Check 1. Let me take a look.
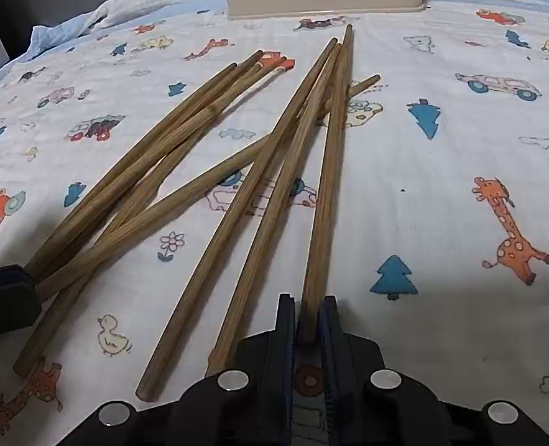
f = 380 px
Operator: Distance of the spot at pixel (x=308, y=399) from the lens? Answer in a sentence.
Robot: From the lens, the spot at pixel (x=308, y=399) is about 11.2 cm away.
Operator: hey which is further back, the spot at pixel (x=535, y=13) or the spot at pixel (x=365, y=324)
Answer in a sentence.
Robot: As for the spot at pixel (x=535, y=13) and the spot at pixel (x=365, y=324), the farther away is the spot at pixel (x=535, y=13).
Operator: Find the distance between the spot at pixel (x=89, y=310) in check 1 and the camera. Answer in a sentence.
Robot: By my estimate, the spot at pixel (x=89, y=310) in check 1 is 15.1 cm from the camera.
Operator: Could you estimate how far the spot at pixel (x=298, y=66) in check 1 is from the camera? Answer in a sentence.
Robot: Measured from the camera, the spot at pixel (x=298, y=66) in check 1 is 24.7 cm away.
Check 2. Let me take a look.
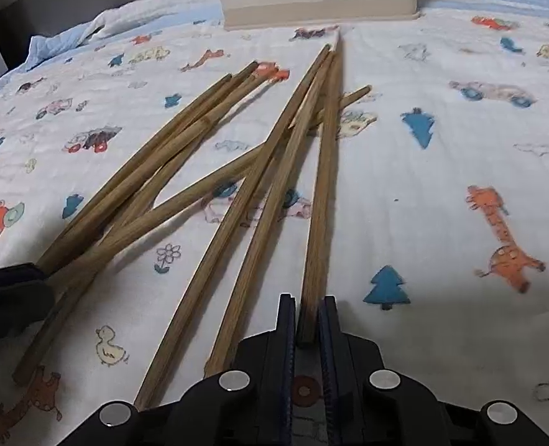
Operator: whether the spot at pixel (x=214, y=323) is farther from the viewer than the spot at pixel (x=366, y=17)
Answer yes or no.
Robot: no
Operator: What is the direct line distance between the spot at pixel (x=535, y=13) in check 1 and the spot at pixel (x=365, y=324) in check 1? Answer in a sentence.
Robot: The spot at pixel (x=535, y=13) in check 1 and the spot at pixel (x=365, y=324) in check 1 are 36.0 cm apart.
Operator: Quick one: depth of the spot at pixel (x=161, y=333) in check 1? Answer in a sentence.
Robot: The depth of the spot at pixel (x=161, y=333) in check 1 is 13.8 cm.
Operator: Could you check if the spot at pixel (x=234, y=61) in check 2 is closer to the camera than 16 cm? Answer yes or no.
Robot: no
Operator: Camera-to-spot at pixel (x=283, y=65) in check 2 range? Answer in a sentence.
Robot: The distance from the camera to the spot at pixel (x=283, y=65) in check 2 is 26.6 cm.
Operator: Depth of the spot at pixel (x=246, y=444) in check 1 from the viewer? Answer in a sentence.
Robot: Relative to the camera, the spot at pixel (x=246, y=444) in check 1 sits at a depth of 6.7 cm.
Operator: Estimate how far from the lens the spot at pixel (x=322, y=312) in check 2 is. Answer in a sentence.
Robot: The range from the camera to the spot at pixel (x=322, y=312) in check 2 is 11.4 cm.
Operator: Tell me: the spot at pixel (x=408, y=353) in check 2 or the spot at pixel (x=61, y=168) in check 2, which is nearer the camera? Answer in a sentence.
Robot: Looking at the spot at pixel (x=408, y=353) in check 2 and the spot at pixel (x=61, y=168) in check 2, the camera sits closer to the spot at pixel (x=408, y=353) in check 2.
